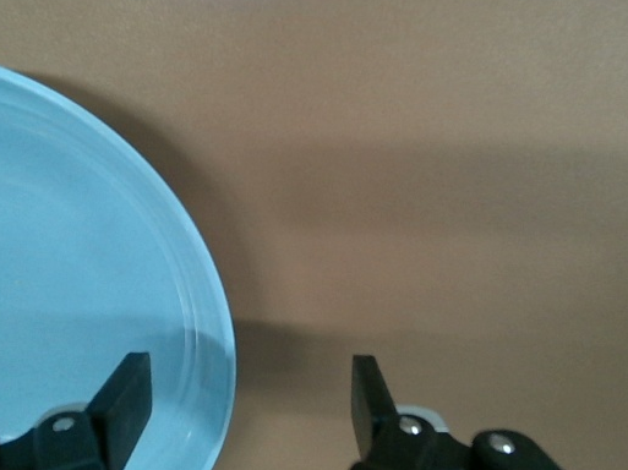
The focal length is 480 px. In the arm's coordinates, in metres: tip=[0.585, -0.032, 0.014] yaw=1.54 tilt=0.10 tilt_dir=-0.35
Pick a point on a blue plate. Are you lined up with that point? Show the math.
Blue plate: at (47, 256)
Spot straight below the gripper: (258, 349)
Gap right in the picture: about -0.076 m
Gap up in the picture: about 0.040 m
Picture right, in the arm's axes = (cos(yaw), sin(yaw)) = (cos(1.54), sin(1.54)) = (0.031, 1.000)
Picture up, in the arm's axes = (-sin(yaw), cos(yaw)) = (-1.000, 0.031)
Move = gap right * picture right + gap up * picture up = -0.076 * (0.031, 1.000) + 0.040 * (-1.000, 0.031) = (-0.042, -0.075) m
New position = tip + move = (0.585, -0.032) + (-0.042, -0.075) = (0.543, -0.107) m
Distance to move = sqrt((-0.042)^2 + (-0.075)^2) = 0.086 m
Lined up (within 0.02 m)? 0.086 >= 0.02, so no
